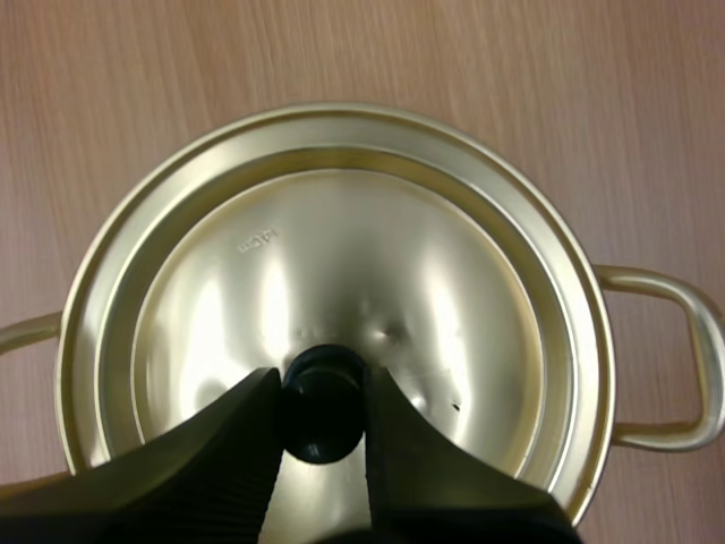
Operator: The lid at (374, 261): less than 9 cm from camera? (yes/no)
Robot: No.
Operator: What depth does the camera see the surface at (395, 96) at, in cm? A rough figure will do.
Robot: Close to 20 cm.
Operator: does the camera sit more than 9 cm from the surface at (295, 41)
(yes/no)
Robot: Yes.
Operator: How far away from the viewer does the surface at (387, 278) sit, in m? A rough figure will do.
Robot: Roughly 0.15 m.
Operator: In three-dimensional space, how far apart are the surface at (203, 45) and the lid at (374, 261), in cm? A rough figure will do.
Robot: 14 cm or so.
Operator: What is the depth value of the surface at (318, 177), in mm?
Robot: I'd estimate 149 mm.
